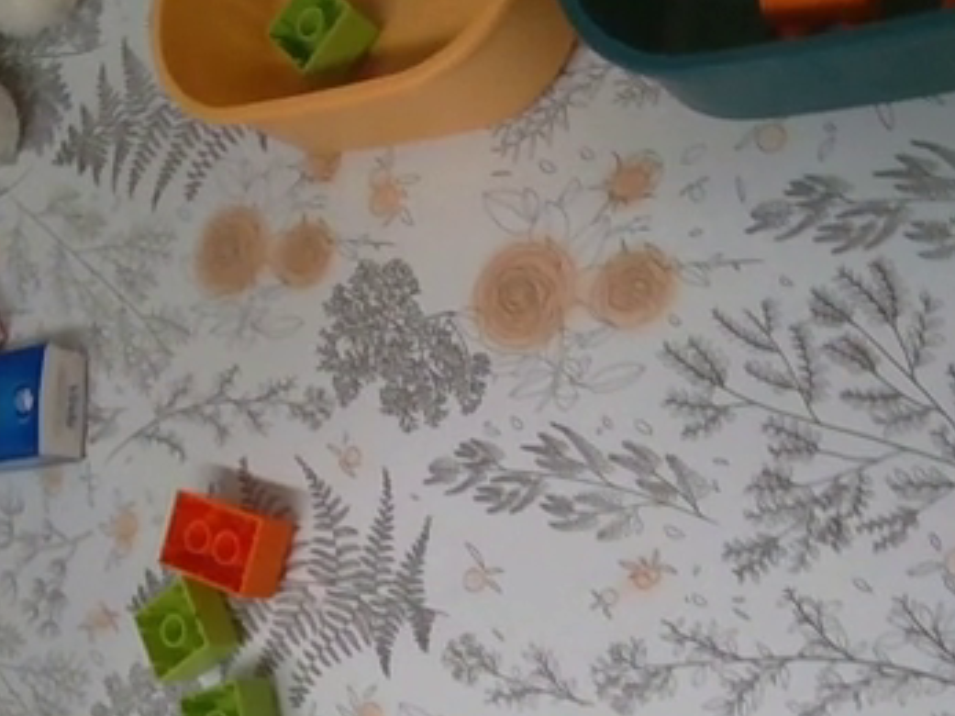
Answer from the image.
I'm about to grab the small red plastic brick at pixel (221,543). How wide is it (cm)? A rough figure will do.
3
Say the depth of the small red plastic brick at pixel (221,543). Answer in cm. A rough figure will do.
42
